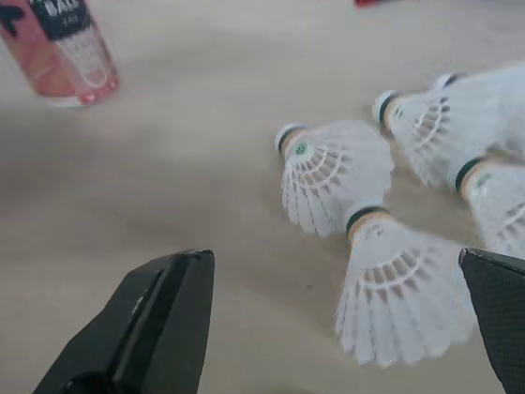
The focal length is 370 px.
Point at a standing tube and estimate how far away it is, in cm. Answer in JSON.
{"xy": [62, 46], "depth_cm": 26.6}
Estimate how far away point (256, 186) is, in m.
0.22
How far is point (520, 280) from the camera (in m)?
0.07
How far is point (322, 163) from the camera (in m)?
0.21
